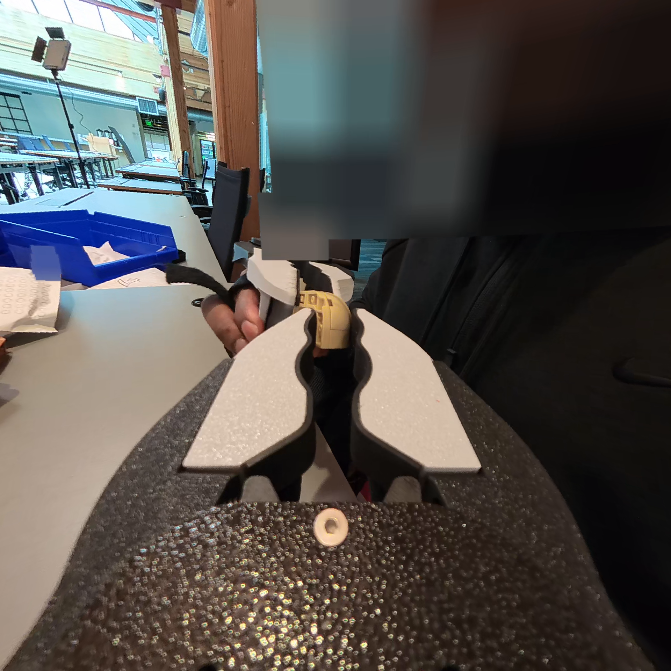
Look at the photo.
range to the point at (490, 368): 197 mm
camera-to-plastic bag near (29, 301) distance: 295 mm
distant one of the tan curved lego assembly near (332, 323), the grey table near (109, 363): the grey table
